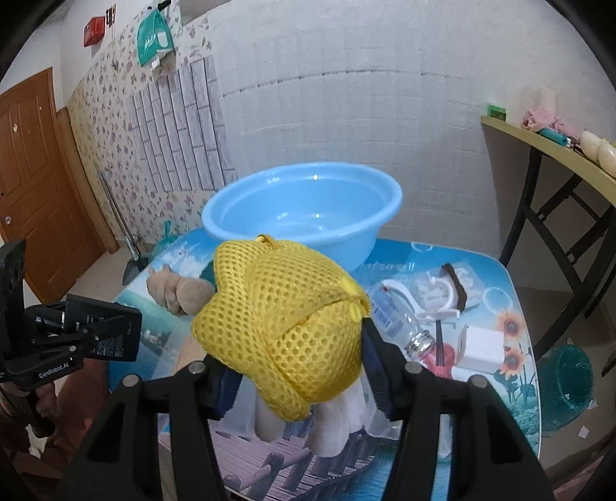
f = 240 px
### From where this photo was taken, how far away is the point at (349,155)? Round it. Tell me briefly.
It's about 71 cm away.

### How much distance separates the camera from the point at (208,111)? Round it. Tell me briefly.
Around 74 cm.

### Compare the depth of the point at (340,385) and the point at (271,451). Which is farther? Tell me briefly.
The point at (271,451) is more distant.

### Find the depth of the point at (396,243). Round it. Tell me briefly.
Around 34 cm.

